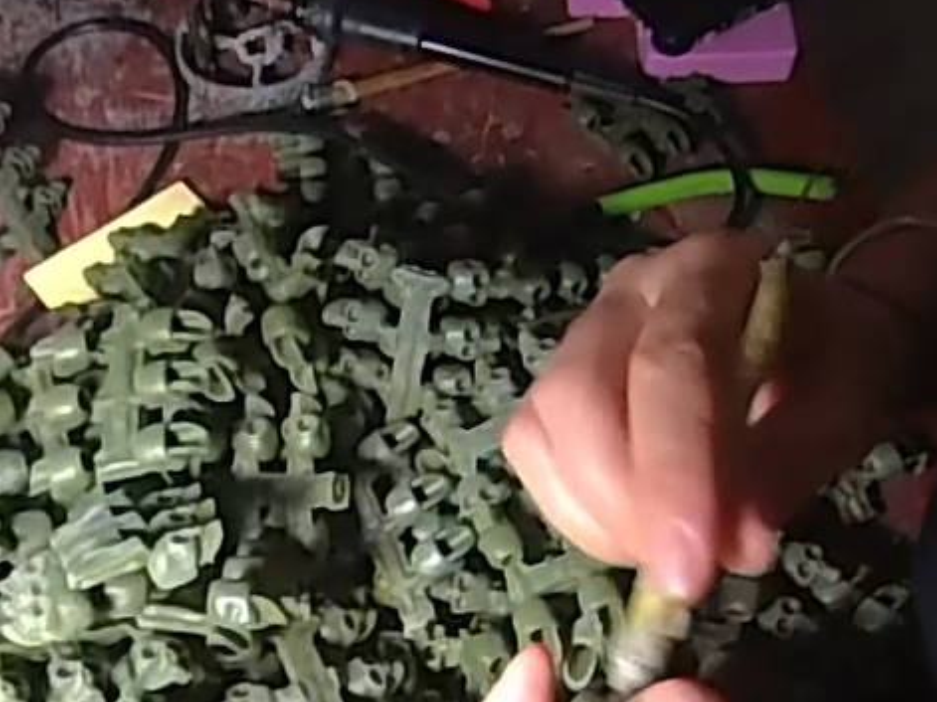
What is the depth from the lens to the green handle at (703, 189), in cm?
49.6
